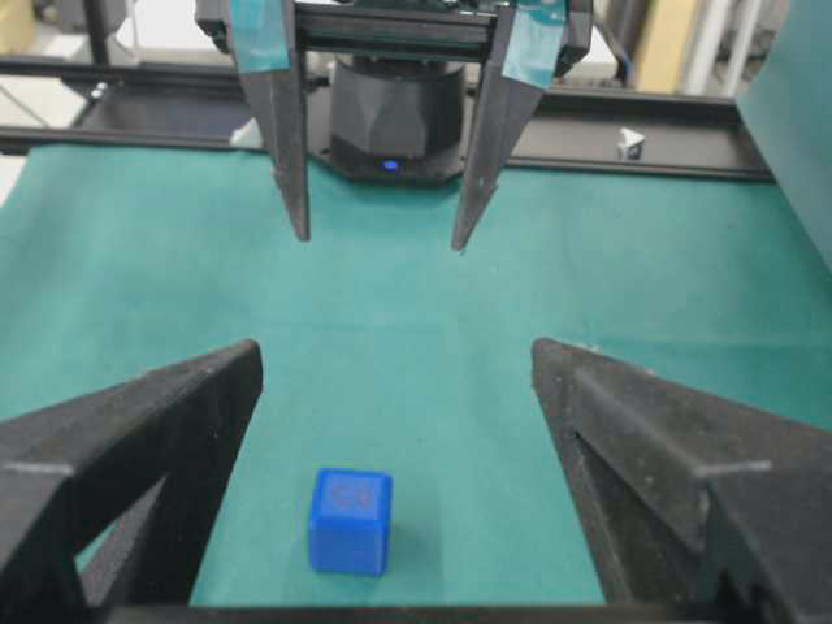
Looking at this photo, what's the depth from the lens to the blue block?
41.0 centimetres
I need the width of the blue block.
3.9 centimetres
